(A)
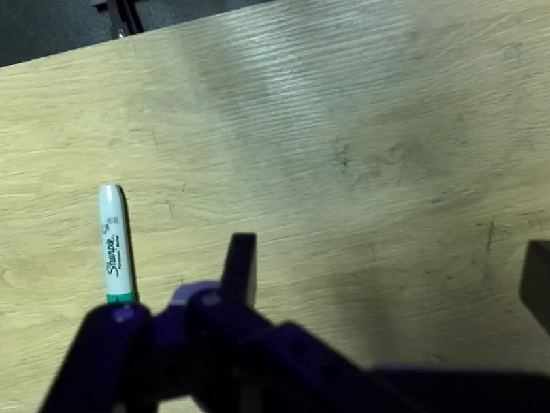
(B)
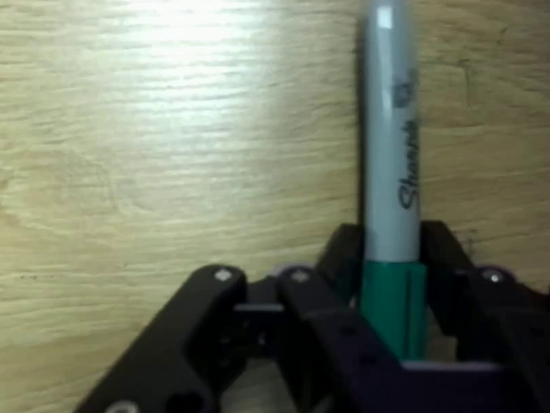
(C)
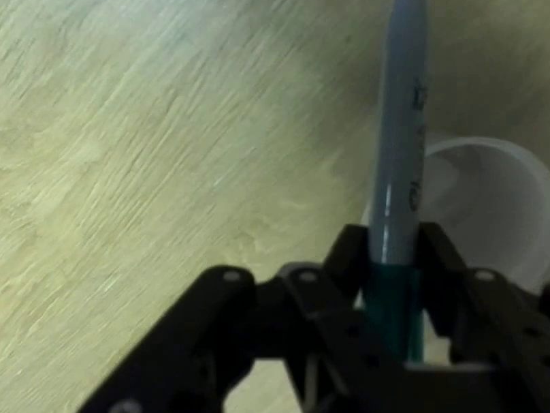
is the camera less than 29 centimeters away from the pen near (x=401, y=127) yes
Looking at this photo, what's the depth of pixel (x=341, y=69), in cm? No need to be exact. 32 centimeters
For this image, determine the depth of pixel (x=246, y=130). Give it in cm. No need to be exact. 34 centimeters
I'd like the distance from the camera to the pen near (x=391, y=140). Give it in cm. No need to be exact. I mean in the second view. 15 centimeters
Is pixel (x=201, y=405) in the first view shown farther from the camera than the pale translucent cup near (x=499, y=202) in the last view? no
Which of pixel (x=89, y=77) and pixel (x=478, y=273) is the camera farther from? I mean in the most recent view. pixel (x=89, y=77)
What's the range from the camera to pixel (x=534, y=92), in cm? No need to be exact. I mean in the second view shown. 18 centimeters
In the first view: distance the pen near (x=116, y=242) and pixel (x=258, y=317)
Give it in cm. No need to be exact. 31 centimeters
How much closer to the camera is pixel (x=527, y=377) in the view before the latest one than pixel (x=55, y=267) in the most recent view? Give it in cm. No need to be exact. 30 centimeters
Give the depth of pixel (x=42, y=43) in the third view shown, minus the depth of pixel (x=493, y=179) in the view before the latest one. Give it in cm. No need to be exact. 13 centimeters
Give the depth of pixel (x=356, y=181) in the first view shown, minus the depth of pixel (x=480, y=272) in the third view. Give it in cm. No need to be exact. 25 centimeters
